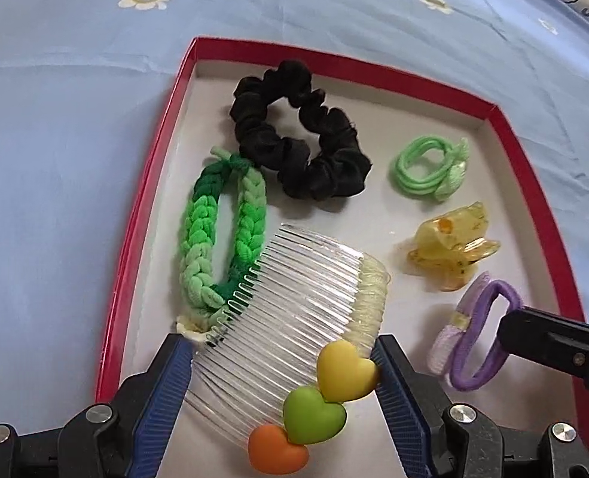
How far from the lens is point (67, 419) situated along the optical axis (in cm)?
10.3

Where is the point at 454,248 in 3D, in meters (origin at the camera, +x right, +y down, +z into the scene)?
(0.072, 0.004, 0.155)

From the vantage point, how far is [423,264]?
16.9 cm

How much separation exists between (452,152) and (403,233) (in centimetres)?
6.3

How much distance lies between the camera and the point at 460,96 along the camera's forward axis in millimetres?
222

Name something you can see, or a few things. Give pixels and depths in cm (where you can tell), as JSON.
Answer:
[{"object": "braided green tie", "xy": [201, 237]}, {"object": "red-rimmed tray", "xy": [142, 237], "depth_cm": 13.4}, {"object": "clear plastic comb", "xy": [290, 308]}]

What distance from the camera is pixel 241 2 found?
0.260 meters

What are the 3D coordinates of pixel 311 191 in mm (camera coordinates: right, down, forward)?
(7, -21, 163)

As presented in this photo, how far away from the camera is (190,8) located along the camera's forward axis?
24.4cm

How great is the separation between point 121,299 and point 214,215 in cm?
5.4

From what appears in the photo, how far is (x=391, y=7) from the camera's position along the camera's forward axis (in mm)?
310

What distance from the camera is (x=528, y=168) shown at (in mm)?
196

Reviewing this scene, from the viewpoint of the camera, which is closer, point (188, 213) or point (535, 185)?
point (188, 213)

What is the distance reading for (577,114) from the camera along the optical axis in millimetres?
320

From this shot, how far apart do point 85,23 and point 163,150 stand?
0.575ft

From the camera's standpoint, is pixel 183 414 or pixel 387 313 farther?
pixel 387 313

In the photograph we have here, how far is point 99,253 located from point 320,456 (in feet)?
0.389

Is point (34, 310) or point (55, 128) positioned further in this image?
point (55, 128)
